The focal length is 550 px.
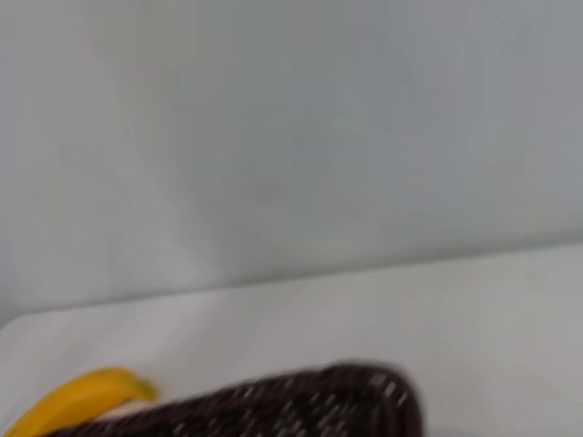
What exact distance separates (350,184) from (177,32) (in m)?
0.184

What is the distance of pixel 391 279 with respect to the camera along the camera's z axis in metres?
0.498

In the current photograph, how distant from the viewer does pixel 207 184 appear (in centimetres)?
51.6

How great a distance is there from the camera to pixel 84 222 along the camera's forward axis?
1.968 feet

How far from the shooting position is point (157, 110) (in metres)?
0.479

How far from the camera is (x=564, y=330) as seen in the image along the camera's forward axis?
37.4 centimetres

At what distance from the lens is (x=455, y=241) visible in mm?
475

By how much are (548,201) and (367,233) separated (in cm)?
15.0

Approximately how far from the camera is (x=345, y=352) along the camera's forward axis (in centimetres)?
43.7

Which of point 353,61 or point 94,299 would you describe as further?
point 94,299

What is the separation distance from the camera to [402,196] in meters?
0.461

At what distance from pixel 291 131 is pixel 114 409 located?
11.13 inches

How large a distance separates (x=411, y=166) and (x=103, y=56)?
0.269 m

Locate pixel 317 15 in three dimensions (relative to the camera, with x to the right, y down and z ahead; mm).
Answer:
(14, -142, 387)

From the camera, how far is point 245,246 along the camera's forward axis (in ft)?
1.817

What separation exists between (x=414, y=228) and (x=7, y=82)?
39.0 cm

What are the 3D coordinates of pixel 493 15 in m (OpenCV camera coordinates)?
(0.124, -0.131, 0.355)

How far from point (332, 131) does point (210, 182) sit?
135mm

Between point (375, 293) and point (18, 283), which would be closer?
point (375, 293)

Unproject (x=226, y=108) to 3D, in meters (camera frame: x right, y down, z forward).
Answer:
(-0.059, -0.092, 0.457)
